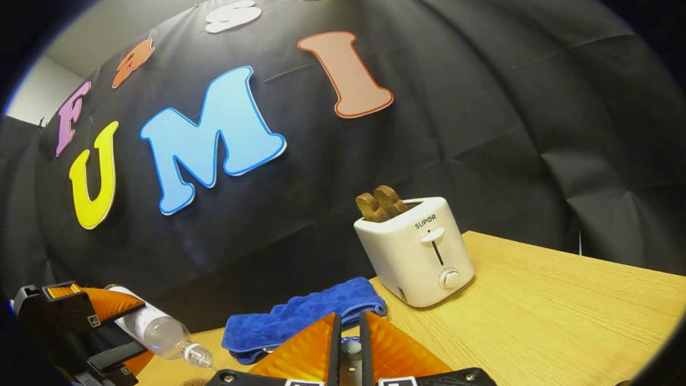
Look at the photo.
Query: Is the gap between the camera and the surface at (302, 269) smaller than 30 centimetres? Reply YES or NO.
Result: NO.
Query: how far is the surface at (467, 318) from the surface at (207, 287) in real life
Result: About 532 millimetres.
